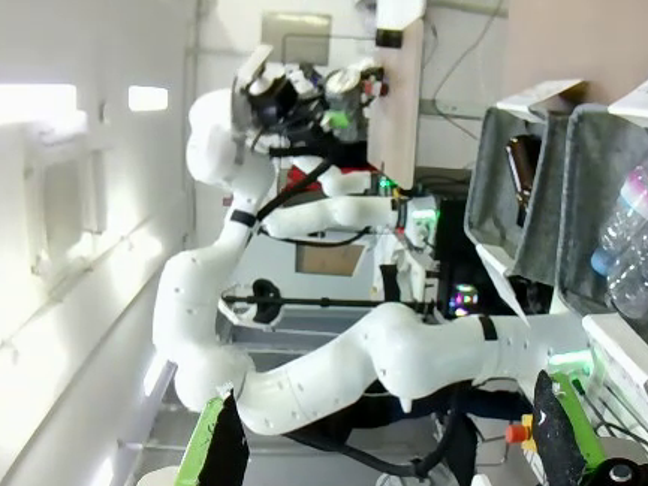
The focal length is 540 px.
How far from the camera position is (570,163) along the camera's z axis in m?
0.513

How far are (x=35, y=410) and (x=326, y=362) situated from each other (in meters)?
2.143

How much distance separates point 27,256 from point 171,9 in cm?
316.9

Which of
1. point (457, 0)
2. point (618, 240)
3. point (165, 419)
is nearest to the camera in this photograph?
point (618, 240)

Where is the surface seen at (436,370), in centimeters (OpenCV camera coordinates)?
(16.9, 19.3, 79.8)

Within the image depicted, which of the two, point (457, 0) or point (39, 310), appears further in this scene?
point (39, 310)

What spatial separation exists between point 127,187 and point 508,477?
3.460m

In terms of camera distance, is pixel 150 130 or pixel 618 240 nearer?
pixel 618 240

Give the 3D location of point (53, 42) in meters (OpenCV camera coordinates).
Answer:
(-1.534, -1.128, 2.660)

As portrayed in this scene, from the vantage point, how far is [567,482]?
0.332 feet

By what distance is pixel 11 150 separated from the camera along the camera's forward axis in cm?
230.9

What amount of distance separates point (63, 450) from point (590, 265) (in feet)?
9.359

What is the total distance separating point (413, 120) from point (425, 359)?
46.00 inches

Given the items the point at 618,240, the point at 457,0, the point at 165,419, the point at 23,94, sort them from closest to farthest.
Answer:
1. the point at 618,240
2. the point at 457,0
3. the point at 23,94
4. the point at 165,419

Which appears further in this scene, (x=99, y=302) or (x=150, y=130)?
(x=150, y=130)

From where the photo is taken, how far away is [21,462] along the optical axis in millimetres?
2129

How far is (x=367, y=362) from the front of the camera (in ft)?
2.711

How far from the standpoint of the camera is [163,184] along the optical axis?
4678 millimetres

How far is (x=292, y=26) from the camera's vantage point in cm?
524.5

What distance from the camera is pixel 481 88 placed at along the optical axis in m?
2.015

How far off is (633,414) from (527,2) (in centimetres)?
67.9

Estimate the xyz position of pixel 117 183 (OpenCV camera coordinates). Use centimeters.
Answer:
(-147.0, -43.2, 366.9)

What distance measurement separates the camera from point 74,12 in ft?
9.444
